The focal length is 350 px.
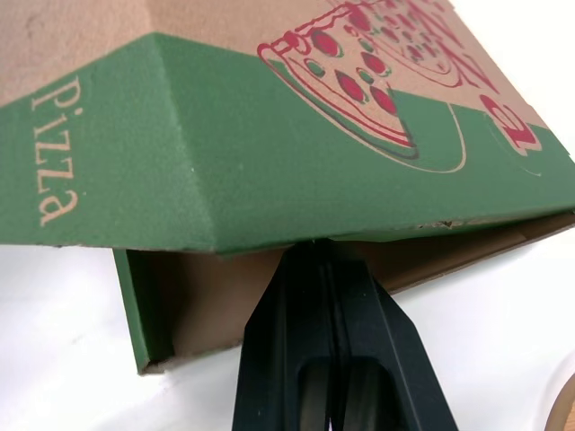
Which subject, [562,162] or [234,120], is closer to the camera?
[234,120]

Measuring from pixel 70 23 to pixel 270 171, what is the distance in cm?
5.6

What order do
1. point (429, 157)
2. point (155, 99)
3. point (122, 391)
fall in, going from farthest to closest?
point (122, 391) > point (429, 157) > point (155, 99)

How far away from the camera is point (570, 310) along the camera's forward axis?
214mm

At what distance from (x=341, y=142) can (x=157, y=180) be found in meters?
0.04

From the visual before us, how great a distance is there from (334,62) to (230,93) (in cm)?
3.9

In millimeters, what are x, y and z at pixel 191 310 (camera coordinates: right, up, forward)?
(-43, -43, 156)

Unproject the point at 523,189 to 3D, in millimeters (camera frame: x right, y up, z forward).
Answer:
(83, 9, 123)

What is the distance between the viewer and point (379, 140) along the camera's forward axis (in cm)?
8.4

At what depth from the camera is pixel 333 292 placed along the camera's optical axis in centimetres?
7.1

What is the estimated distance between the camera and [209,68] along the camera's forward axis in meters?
0.07

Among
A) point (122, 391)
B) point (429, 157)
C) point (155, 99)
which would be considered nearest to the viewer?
point (155, 99)

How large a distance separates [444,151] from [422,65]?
5.0cm

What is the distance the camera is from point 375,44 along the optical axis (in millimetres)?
118

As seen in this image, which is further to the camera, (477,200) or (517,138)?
(517,138)

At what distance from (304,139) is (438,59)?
0.371 ft

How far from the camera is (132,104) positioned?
2.44 inches

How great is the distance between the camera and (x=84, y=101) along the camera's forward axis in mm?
66

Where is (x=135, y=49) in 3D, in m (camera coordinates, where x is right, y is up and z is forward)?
(-0.029, 0.031, 0.065)

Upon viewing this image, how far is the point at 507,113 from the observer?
16.2cm

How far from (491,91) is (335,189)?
147mm

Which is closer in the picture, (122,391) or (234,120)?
(234,120)

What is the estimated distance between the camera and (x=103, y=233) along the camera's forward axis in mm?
62
